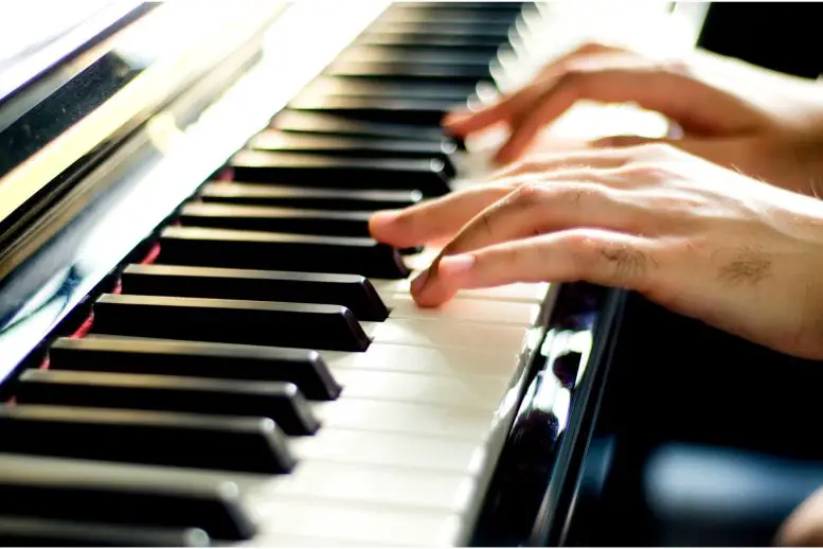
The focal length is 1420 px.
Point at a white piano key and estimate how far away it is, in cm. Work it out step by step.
Location: (373, 485)
Opposite edges: (254, 485), (472, 492)
Size in pixels = √((472 − 254)² + (492 − 485)²) = 218 px
Real size ≈ 6.1 cm
Depth = focal length × real size ÷ size in pixels = 1420 × 6.1 ÷ 218 = 39.7 cm
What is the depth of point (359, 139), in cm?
58.8
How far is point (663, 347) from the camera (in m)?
0.625
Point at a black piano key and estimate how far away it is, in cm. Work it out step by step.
Location: (170, 394)
Opposite edges: (17, 384), (307, 407)
Size in pixels = √((307 − 17)² + (407 − 384)²) = 291 px
Real size ≈ 8.6 cm
Depth = focal length × real size ÷ size in pixels = 1420 × 8.6 ÷ 291 = 42.0 cm
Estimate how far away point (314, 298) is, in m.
0.471
